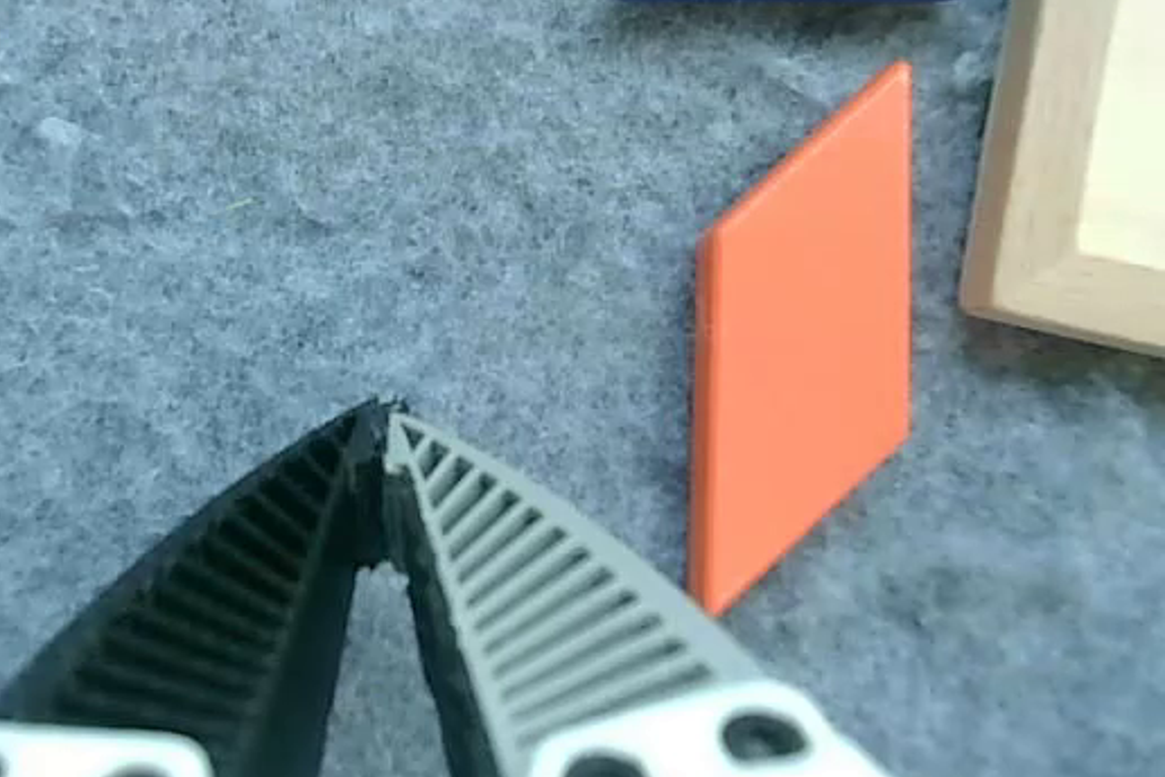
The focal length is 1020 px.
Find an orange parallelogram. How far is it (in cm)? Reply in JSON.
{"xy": [800, 378], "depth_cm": 12.7}
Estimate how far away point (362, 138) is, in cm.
13.7
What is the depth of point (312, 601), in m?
0.097
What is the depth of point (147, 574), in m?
0.095
